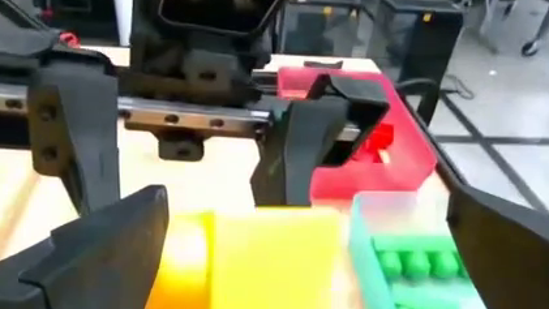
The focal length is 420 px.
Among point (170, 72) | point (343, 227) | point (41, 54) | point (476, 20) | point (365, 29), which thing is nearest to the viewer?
point (41, 54)

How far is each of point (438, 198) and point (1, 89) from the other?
0.444 m

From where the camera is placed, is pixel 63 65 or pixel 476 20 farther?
pixel 476 20

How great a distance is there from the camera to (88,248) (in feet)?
0.234

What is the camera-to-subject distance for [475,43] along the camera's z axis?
11.265 ft

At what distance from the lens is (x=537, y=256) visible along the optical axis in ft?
0.254

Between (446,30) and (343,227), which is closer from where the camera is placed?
(343,227)

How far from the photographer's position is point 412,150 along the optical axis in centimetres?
57.2

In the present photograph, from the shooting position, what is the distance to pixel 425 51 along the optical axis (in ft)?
8.349

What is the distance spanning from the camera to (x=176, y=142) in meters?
0.201

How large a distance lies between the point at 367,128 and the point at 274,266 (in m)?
0.113

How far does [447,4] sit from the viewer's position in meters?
2.485

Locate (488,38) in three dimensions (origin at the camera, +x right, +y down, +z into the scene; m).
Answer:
(1.807, -0.984, 3.496)

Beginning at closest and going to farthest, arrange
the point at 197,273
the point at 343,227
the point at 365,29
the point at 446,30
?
the point at 197,273
the point at 343,227
the point at 446,30
the point at 365,29

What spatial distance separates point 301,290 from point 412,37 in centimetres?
258.4

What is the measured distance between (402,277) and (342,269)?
64 millimetres

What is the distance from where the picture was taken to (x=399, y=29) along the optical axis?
2446 mm

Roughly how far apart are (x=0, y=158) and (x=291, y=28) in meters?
1.976

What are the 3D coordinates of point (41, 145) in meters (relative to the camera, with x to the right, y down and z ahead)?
(-0.089, -0.004, 0.159)

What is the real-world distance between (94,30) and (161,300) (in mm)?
2774

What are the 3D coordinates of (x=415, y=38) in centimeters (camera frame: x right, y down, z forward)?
(84.0, -69.5, 247.3)

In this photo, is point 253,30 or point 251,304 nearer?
point 251,304

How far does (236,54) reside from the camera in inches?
7.16
